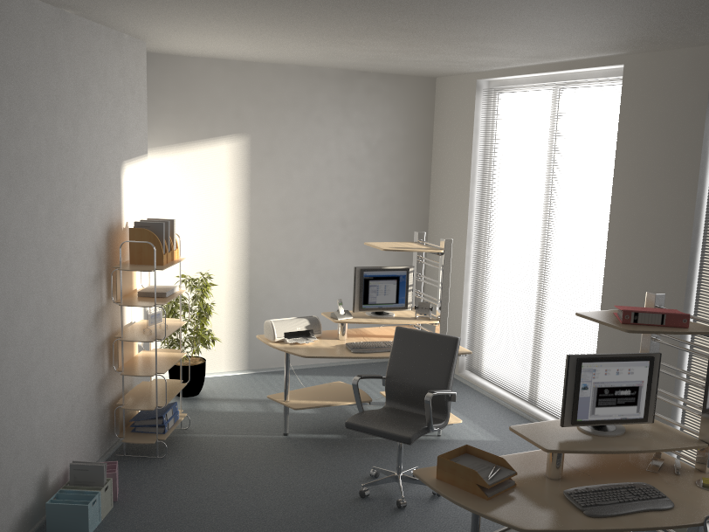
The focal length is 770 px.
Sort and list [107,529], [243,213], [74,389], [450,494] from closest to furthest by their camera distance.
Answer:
[450,494] → [107,529] → [74,389] → [243,213]

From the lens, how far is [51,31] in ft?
15.0

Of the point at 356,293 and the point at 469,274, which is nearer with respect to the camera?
the point at 356,293

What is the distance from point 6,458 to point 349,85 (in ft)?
15.8

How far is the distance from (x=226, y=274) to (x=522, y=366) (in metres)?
2.92

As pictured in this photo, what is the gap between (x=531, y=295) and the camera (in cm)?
671

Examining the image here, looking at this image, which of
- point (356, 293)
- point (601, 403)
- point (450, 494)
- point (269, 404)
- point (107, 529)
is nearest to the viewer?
point (450, 494)

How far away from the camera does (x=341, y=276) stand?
7971mm

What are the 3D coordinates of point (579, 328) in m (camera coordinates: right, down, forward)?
(1.80, 0.50, 6.12)

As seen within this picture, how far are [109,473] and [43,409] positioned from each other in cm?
61

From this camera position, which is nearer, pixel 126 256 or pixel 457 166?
pixel 126 256

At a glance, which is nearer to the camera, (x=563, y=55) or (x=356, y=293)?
(x=563, y=55)

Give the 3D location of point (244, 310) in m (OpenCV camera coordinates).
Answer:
(-1.08, 0.44, 7.63)

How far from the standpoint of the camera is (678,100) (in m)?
5.04

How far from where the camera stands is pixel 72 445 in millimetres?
5047

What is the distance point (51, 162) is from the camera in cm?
463

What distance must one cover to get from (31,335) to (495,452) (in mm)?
3396

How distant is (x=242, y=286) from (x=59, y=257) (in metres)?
2.90

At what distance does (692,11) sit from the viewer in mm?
3726

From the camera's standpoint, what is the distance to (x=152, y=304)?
546cm

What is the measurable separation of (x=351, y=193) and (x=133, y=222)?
2.52 m

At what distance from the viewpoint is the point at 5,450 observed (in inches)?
166

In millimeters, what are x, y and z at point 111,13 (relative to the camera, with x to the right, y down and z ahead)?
(-1451, -1507, 4755)
